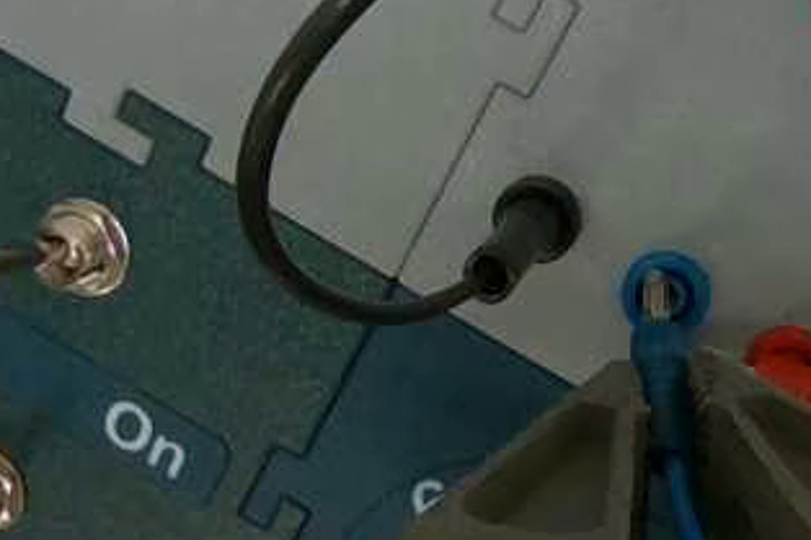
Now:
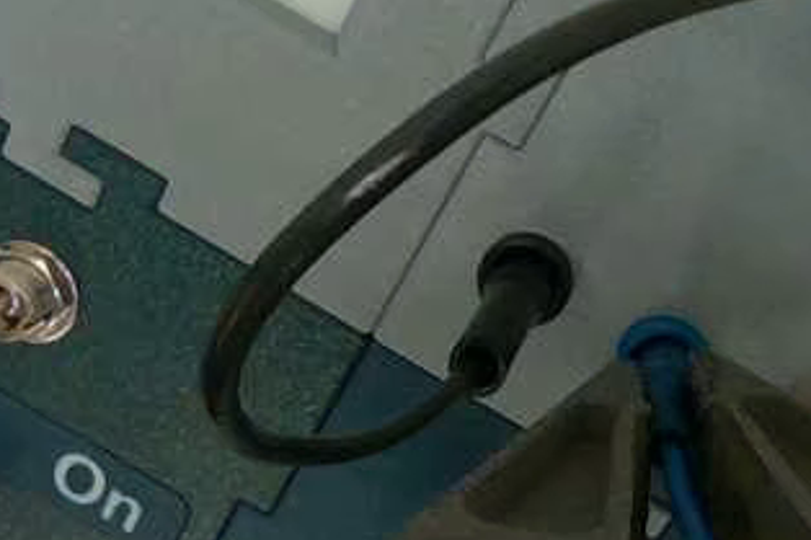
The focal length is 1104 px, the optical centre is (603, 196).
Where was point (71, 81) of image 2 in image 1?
[127, 50]
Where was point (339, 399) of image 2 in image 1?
[364, 347]
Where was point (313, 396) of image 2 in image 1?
[340, 344]
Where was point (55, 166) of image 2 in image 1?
[111, 128]
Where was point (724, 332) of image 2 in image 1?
[724, 266]
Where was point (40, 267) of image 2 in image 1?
[95, 222]
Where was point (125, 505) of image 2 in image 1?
[170, 450]
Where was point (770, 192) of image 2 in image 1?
[761, 130]
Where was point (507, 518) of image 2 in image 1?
on the gripper
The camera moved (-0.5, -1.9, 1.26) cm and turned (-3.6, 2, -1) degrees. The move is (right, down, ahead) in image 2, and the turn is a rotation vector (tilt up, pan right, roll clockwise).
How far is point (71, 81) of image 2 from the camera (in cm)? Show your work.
Match in image 1: (127, 50)
Lens distortion: small
With the camera's turn undone = (127, 50) rotated by (3.6, -2, 1) degrees = (78, -33)
Parallax in y = -33 - 81 = -114 px
Pixels from centre = -33 - 196 = -229 px
Depth = (focal length * move down - pixels from centre * move ahead) / parallax = (1104 * (-1.9) - (-229) * 1.26) / (-114) = (-2097.6 - (-288.54)) / (-114) = -1809.06 / (-114) = 15.9 cm
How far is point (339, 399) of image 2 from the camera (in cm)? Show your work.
Match in image 1: (364, 347)
Lens distortion: small
With the camera's turn undone = (364, 347) rotated by (3.6, -2, 1) degrees = (323, 273)
Parallax in y = 273 - 399 = -126 px
Pixels from centre = 273 - 196 = 77 px
Depth = (focal length * move down - pixels from centre * move ahead) / parallax = (1104 * (-1.9) - 77 * 1.26) / (-126) = (-2097.6 - 97.02) / (-126) = -2194.62 / (-126) = 17.4 cm
